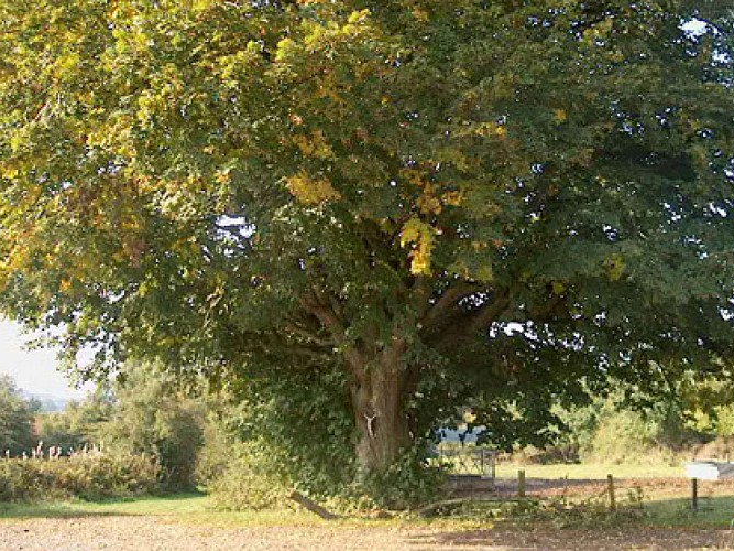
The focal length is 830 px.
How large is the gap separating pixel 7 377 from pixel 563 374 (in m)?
41.0

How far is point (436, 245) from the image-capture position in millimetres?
12177

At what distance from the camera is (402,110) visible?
11050 millimetres

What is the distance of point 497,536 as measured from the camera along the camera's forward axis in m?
13.0

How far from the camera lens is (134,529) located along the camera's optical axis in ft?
48.8

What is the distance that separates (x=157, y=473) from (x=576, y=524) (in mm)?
17570

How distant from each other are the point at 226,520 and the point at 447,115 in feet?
30.4

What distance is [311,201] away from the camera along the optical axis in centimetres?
1085

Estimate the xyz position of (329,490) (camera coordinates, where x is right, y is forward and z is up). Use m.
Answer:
(-0.77, 17.07, -4.42)

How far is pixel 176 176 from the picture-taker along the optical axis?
10120 mm

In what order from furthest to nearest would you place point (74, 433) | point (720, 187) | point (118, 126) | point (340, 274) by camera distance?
point (74, 433) > point (340, 274) > point (720, 187) > point (118, 126)

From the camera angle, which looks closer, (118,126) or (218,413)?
(118,126)

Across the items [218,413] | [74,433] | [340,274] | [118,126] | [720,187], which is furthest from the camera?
[74,433]

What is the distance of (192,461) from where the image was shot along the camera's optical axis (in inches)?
1167

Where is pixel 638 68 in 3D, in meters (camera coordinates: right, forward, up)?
(3.90, 11.88, 2.96)

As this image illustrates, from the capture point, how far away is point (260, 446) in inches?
761

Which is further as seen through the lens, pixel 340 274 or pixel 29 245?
pixel 340 274

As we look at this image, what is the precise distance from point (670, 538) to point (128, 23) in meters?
10.4

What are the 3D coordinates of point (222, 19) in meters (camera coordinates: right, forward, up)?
(-1.71, 9.88, 3.04)

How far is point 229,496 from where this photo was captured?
64.0 feet

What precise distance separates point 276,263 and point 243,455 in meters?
9.26

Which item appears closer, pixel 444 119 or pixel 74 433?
pixel 444 119

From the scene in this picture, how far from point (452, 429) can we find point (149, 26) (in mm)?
11607
